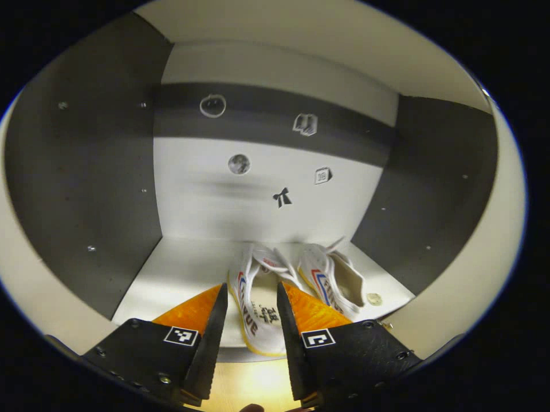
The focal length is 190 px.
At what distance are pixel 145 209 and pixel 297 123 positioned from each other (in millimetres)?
298

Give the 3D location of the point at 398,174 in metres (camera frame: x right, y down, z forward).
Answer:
(0.254, -0.073, 0.309)

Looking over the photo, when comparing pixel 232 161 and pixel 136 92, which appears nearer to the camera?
pixel 136 92

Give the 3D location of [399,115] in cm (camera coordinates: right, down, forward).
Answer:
(27.0, -21.6, 27.6)

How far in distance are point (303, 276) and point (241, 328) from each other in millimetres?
136

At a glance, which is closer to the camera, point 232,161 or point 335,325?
point 335,325

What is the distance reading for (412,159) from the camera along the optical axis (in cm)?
26.9

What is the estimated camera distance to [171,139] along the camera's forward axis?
243mm

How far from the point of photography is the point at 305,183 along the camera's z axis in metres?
0.34

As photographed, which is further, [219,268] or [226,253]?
[226,253]

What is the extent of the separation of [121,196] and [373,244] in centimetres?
47.1

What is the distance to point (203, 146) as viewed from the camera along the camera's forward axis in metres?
0.26

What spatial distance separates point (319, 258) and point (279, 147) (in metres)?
0.21

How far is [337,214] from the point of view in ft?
1.31

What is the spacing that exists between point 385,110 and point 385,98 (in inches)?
1.22

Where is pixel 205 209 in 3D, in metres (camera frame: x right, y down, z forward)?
(-0.131, 0.008, 0.331)

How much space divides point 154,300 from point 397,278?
41.3cm

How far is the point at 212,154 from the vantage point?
274mm

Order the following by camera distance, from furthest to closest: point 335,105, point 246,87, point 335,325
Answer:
point 335,105 → point 246,87 → point 335,325

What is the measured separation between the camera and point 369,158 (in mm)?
330

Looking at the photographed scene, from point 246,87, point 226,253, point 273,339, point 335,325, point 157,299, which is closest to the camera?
point 335,325

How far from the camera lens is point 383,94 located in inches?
9.88

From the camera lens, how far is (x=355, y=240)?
17.06 inches
